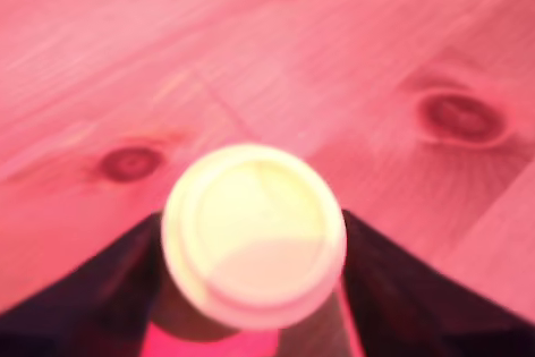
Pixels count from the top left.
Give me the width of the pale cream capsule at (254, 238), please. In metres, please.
It's about 0.035 meters across.
